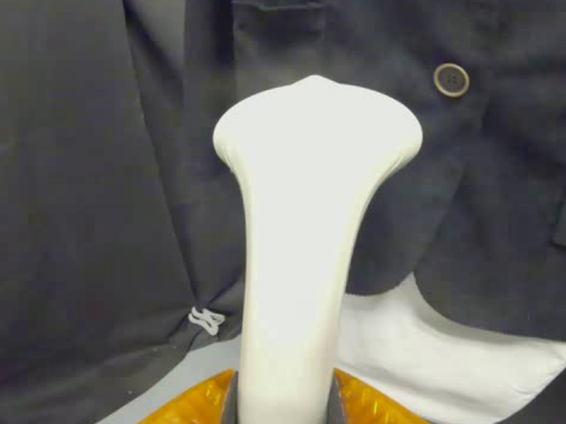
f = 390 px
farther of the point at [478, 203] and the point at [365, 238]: point at [365, 238]
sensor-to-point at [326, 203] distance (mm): 138
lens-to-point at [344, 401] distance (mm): 111
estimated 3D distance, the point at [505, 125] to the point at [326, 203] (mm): 140
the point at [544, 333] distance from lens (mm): 231
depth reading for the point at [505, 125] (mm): 195
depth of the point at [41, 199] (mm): 754
